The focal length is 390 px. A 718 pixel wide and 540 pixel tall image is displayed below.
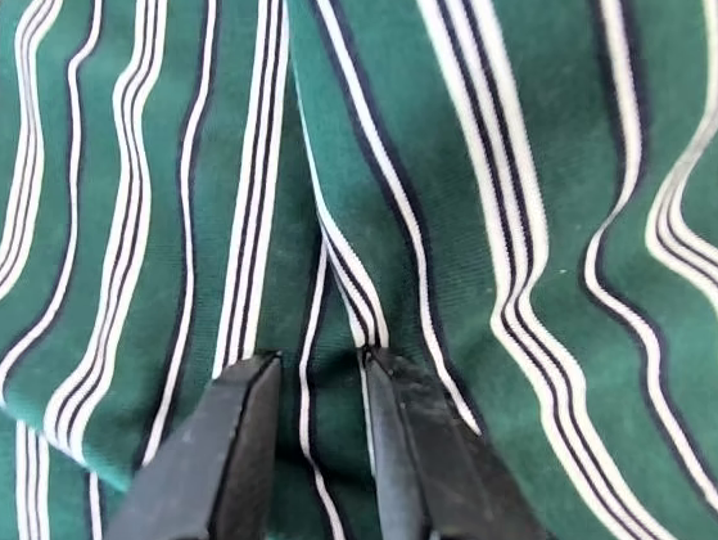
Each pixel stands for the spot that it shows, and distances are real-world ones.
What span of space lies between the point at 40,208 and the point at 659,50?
157 millimetres

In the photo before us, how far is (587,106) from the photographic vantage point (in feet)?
0.269

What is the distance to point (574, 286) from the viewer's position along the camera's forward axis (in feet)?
0.318

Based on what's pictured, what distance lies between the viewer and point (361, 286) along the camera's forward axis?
96mm

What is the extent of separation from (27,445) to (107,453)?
0.119 feet

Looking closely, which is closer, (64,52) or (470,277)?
(470,277)

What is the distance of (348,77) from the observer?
0.086 m

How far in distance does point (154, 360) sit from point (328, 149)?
2.64 inches

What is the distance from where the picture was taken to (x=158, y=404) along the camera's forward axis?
0.092 metres

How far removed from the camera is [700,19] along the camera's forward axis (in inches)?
3.14

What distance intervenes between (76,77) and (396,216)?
113 mm

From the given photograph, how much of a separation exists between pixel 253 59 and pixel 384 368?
0.308 ft

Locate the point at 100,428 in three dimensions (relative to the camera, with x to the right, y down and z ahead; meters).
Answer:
(-0.063, 0.038, 0.088)

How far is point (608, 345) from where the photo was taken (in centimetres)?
9.6

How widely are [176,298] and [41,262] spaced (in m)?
0.045

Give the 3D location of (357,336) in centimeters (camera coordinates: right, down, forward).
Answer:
(0.0, 1.7, 9.8)

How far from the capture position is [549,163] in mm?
88

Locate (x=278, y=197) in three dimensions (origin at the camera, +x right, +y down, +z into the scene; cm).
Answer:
(-2.2, -1.9, 10.5)

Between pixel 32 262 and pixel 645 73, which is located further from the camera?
pixel 32 262

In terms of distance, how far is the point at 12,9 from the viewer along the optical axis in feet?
0.426
